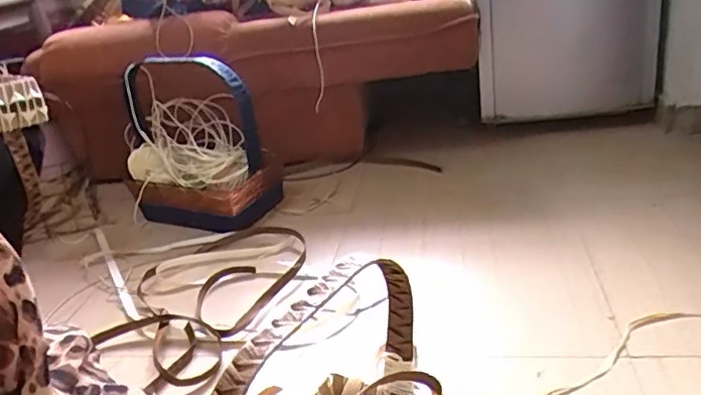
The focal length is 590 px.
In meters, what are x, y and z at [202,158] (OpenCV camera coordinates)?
(-0.424, -0.111, 1.691)

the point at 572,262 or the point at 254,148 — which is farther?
the point at 254,148

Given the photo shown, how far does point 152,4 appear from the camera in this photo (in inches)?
73.35

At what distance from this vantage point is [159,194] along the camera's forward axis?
172.3cm

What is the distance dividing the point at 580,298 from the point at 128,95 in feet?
4.442

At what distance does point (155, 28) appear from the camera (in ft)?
5.714

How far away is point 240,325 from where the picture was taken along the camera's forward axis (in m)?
1.273

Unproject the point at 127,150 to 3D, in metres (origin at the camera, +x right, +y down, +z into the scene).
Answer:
(-0.666, -0.140, 1.755)

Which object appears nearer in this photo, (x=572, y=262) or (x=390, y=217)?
(x=572, y=262)

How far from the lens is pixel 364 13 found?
1716 mm

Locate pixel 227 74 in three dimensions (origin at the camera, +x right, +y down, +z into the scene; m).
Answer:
(-0.320, -0.320, 1.527)

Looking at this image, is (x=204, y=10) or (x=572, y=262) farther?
(x=204, y=10)

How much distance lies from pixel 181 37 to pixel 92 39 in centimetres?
32.7

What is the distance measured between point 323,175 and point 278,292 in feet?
2.090

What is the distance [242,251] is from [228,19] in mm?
714

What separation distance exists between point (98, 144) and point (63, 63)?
0.276 metres

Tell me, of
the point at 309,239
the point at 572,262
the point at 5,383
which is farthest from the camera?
the point at 309,239

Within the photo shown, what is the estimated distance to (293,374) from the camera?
4.071 feet

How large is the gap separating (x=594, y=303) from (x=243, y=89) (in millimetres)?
1003

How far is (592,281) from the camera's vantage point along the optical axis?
125.0 cm

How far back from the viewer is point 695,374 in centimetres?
99.5

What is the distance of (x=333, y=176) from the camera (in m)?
1.863

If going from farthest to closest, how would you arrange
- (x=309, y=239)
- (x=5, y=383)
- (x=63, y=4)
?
(x=63, y=4) → (x=309, y=239) → (x=5, y=383)
